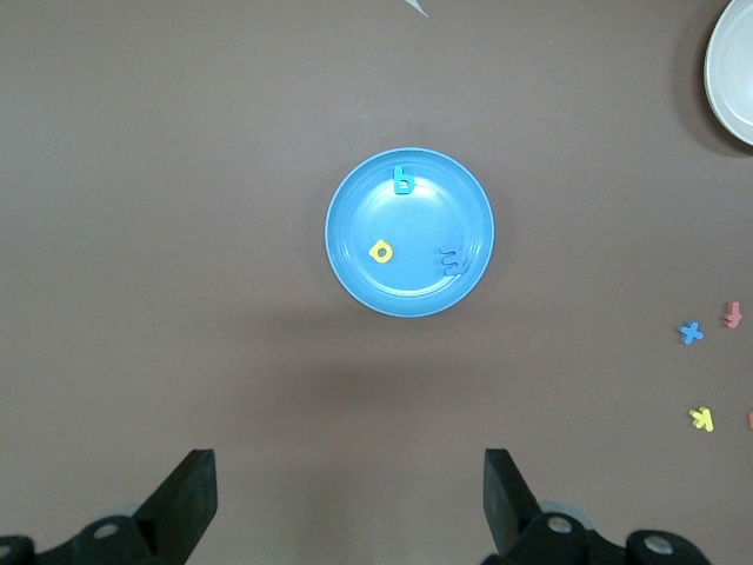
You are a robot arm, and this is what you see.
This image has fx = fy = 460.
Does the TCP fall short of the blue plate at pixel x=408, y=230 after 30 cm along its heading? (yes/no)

Yes.

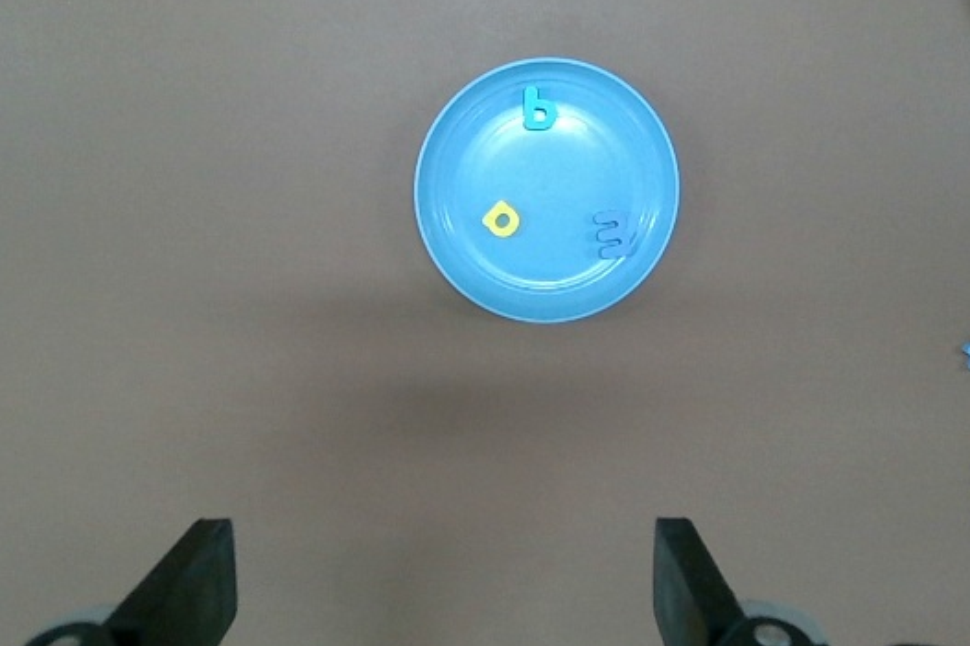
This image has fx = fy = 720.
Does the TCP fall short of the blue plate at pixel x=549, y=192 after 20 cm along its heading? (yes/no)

Yes.

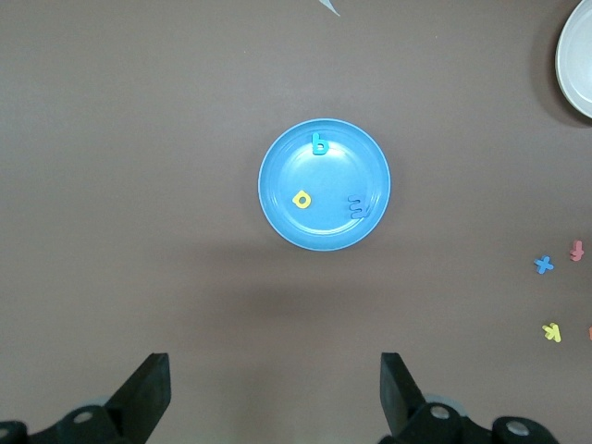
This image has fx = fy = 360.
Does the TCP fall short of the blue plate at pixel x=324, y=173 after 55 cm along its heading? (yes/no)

No.

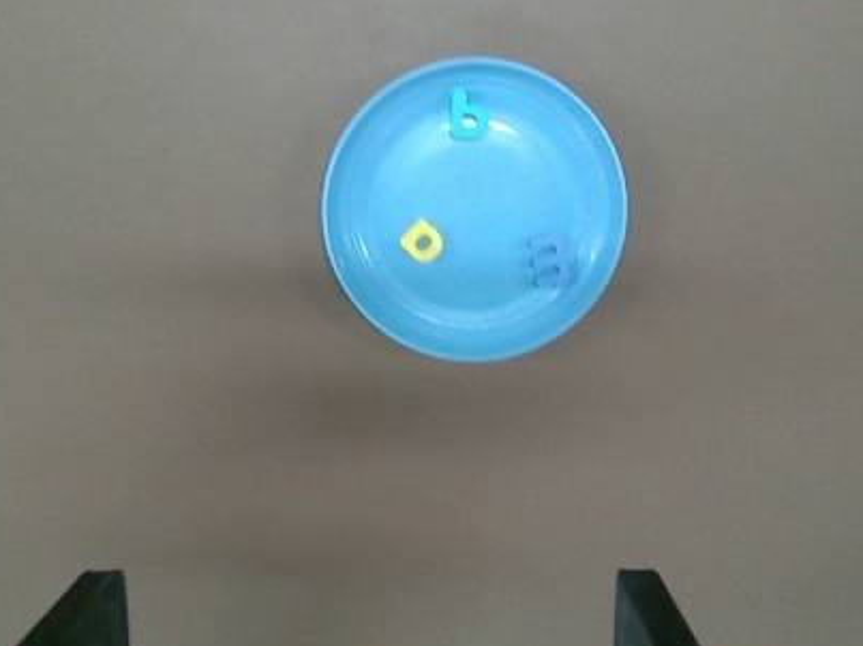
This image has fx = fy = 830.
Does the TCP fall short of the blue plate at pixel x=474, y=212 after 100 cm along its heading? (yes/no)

No.

